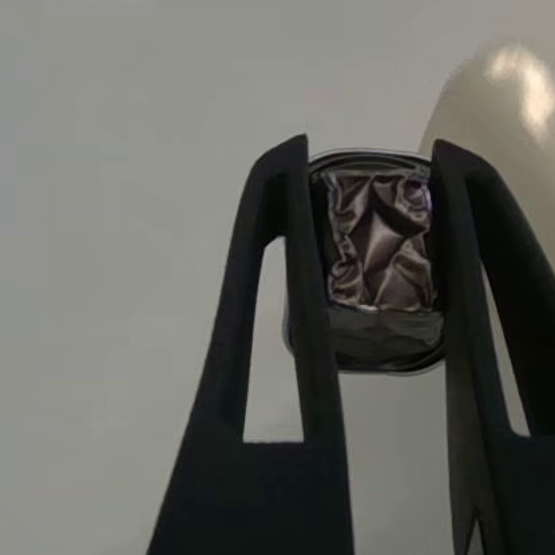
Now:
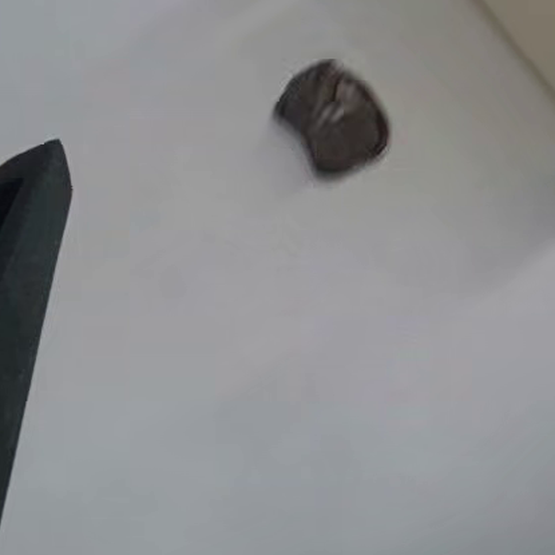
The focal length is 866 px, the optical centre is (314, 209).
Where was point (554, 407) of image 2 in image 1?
out of view
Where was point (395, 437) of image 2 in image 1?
out of view
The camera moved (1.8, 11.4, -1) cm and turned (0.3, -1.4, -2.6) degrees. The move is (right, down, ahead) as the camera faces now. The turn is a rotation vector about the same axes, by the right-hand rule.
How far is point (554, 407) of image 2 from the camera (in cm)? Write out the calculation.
In image 1: out of view, so can't triangulate
Depth by eye ≈ 23.7 cm
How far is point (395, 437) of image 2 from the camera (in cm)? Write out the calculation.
In image 1: out of view, so can't triangulate
Depth by eye ≈ 23.6 cm
